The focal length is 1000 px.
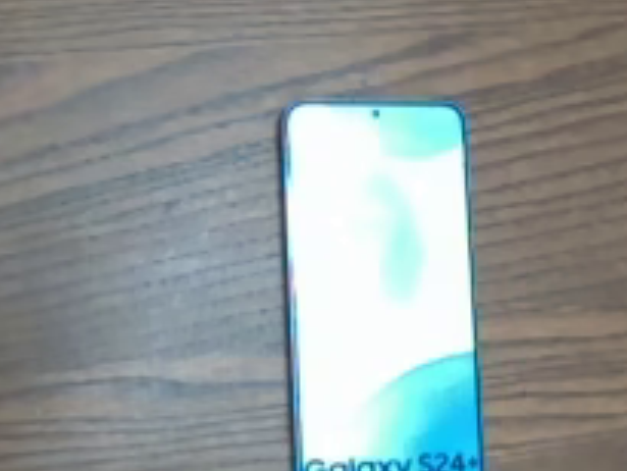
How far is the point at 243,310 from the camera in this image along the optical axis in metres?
0.391

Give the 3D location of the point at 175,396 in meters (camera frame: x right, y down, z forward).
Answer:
(-0.054, 0.063, 0.380)

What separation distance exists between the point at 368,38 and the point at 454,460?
175 millimetres

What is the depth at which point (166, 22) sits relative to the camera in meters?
0.402

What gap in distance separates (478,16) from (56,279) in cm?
20.8

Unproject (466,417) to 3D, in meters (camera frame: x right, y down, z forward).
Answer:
(0.060, 0.073, 0.397)

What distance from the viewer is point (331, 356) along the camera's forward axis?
0.389 meters

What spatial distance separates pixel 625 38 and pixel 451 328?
0.504 feet

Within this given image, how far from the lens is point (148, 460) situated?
0.373 meters

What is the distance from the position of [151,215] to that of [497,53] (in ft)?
0.533

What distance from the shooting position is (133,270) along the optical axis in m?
0.383

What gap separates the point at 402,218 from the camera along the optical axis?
40.4cm

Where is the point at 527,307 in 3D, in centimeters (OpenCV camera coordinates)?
(8.8, 3.1, 42.0)

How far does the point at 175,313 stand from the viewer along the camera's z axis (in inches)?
15.14

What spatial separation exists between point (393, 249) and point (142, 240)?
0.327 feet

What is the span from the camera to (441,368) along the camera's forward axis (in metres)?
0.398

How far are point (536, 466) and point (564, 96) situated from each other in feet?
0.515

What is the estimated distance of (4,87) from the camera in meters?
0.382
